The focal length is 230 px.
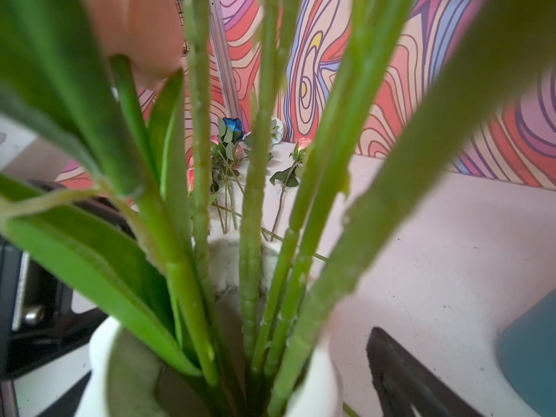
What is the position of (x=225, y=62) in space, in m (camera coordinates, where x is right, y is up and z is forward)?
(-0.171, 0.428, 0.719)

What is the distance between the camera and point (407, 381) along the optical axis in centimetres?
7.9

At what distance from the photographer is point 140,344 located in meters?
0.068

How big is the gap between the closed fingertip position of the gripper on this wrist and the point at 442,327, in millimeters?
288

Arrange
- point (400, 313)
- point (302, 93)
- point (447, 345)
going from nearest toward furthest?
point (447, 345)
point (400, 313)
point (302, 93)

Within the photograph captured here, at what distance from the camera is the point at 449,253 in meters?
0.365

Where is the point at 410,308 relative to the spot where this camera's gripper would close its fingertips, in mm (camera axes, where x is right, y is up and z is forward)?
(171, -66, 215)

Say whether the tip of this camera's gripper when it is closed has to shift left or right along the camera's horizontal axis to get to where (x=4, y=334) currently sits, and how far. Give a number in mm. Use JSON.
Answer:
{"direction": "left", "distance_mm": 92}

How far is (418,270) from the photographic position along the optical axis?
34.9 cm

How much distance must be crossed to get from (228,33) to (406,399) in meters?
0.813

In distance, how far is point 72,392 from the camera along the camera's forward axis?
0.183 ft

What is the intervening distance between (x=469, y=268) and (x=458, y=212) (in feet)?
0.377

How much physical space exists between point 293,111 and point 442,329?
23.27 inches

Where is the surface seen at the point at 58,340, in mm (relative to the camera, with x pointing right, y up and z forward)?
(-90, -50, 86)

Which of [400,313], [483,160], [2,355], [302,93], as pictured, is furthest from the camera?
[302,93]

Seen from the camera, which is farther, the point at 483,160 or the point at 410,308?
the point at 483,160

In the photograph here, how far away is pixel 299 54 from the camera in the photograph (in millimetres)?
607

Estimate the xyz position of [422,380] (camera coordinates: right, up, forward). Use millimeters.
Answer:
(42, -47, 74)

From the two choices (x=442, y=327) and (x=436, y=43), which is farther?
(x=436, y=43)

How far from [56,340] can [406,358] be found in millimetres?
132

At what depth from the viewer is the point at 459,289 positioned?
0.323 metres

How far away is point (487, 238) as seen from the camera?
0.378m

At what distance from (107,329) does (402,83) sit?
0.615 m

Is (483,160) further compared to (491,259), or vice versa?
(483,160)

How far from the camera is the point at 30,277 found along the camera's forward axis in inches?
3.19

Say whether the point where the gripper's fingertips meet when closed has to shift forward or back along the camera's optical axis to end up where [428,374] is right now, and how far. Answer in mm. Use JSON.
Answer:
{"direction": "back", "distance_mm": 19}
